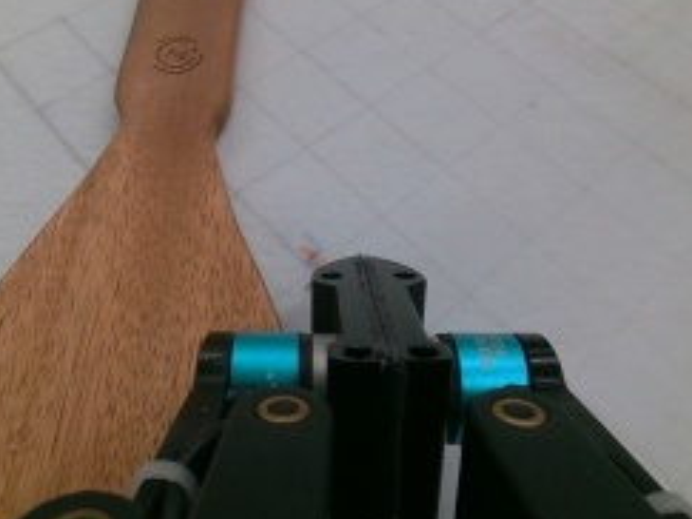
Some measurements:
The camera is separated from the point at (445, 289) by 123 millimetres.
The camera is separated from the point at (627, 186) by 141 millimetres.
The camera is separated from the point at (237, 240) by 124 millimetres.
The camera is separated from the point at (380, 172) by 137 millimetres.
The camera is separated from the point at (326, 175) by 135 millimetres.
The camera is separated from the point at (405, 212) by 132 millimetres.
